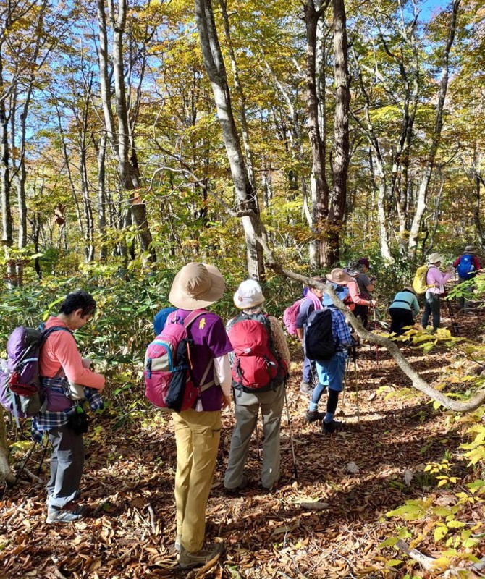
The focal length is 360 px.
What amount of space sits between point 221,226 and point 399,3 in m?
11.1

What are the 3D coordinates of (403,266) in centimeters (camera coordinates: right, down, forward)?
(469, -66, 1039)

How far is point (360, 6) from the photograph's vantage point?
12.8 m

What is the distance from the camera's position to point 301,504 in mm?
3293

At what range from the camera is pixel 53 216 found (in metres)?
23.3

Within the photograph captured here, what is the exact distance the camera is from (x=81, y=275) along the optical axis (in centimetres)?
700

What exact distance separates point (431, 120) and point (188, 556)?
714 inches

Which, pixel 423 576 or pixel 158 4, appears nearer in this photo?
pixel 423 576

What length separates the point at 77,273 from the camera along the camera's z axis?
7559 millimetres

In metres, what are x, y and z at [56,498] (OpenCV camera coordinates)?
(-1.58, 1.76, 3.02)

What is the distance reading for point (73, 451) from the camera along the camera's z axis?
2.99 metres

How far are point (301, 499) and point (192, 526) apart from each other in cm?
124

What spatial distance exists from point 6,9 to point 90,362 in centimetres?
1050

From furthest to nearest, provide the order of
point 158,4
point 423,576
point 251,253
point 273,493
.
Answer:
point 158,4, point 251,253, point 273,493, point 423,576

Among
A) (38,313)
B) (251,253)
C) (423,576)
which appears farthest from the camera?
(251,253)

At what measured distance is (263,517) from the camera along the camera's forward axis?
3150 mm

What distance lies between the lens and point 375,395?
5.51 m

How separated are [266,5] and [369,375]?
37.3 ft

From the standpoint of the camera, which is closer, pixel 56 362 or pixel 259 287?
pixel 56 362

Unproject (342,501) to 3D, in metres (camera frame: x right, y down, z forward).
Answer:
(0.94, 1.99, 3.34)

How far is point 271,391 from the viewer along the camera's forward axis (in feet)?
10.9

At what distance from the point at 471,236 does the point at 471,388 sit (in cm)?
3446

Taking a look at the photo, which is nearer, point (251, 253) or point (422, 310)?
point (251, 253)
